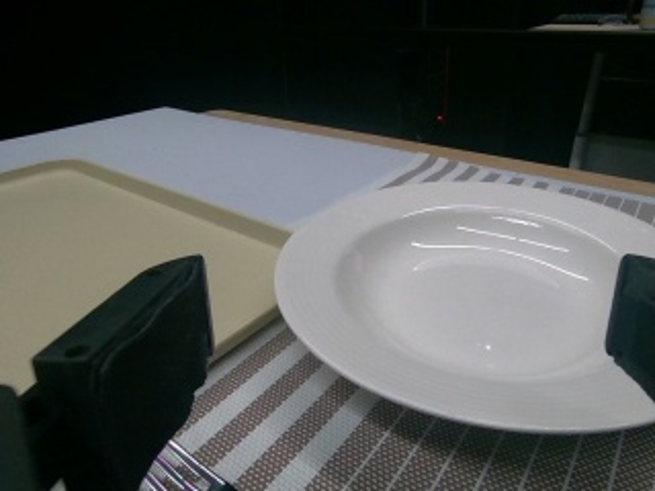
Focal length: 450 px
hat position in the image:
not in frame
plate (x, y):
(488, 297)
camera range to pixel (535, 193):
0.289 meters
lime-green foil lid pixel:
no lime-green foil lid in this image
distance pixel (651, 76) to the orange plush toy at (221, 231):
no orange plush toy in this image
